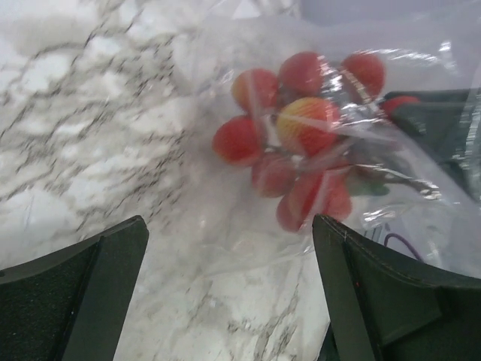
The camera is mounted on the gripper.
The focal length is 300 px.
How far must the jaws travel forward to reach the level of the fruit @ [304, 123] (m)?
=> Around 0.063 m.
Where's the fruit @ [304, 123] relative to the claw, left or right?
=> Right.
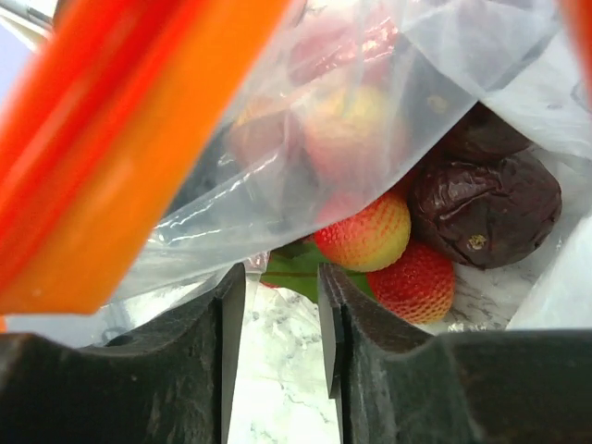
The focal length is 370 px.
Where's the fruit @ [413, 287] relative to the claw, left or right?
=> Right.
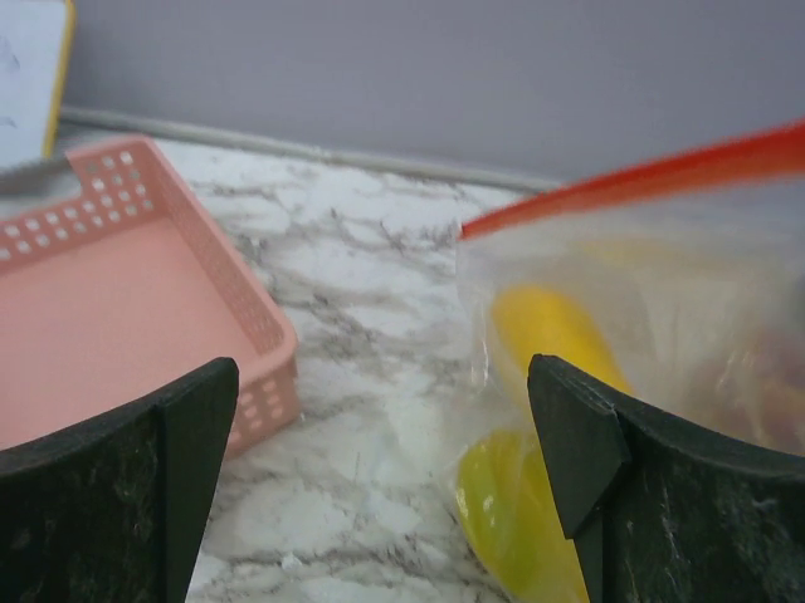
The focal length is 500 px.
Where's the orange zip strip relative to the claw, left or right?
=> Right.
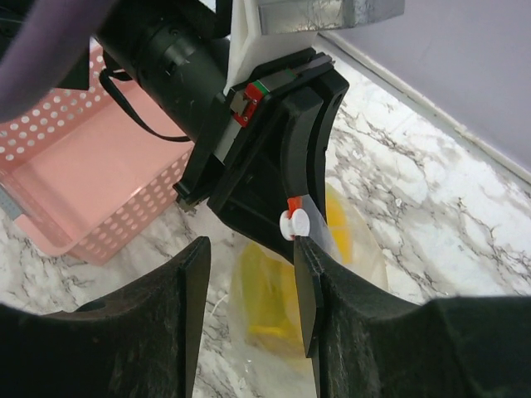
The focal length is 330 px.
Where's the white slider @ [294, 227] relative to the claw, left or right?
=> Right.
